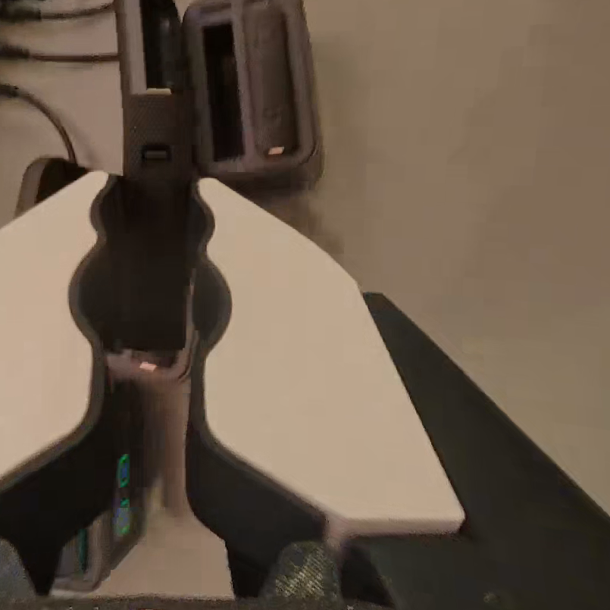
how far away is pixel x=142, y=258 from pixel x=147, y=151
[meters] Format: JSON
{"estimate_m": 0.027}
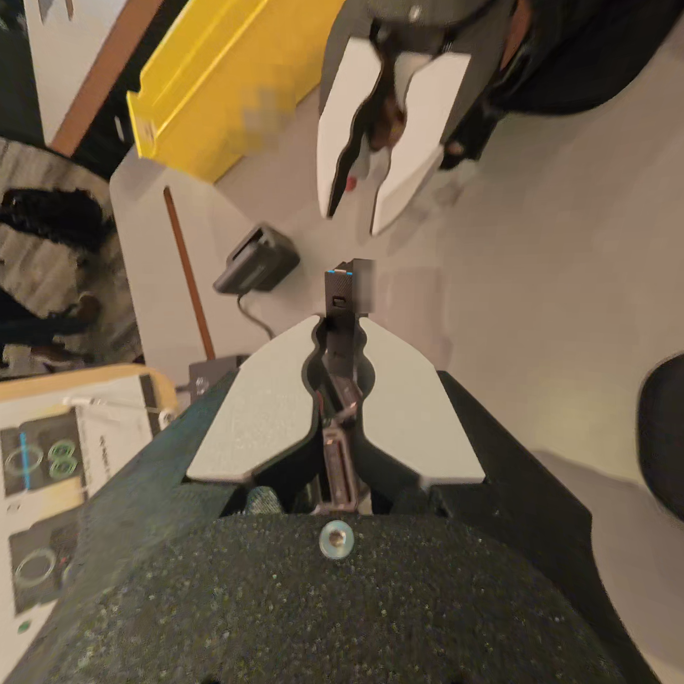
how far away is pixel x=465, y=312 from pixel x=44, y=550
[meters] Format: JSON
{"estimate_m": 0.414}
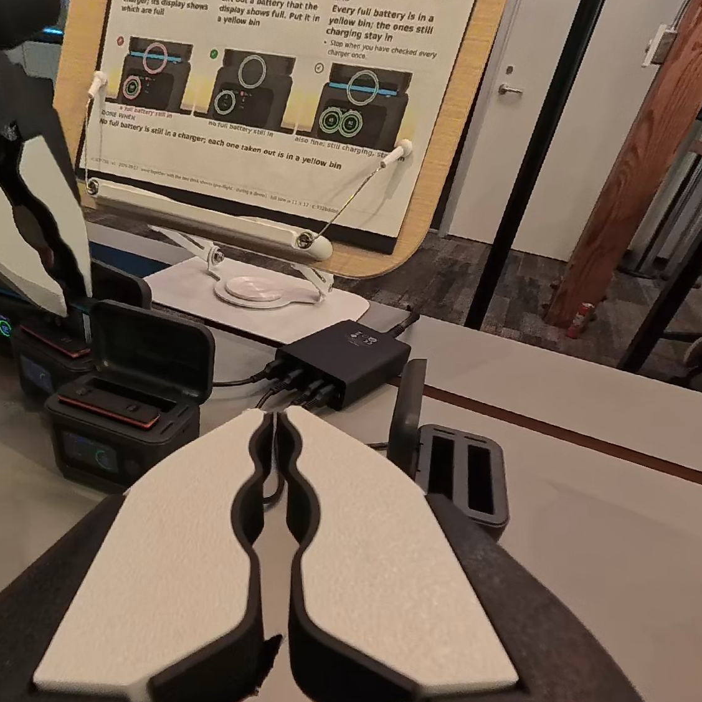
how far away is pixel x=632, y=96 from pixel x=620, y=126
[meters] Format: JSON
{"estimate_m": 0.146}
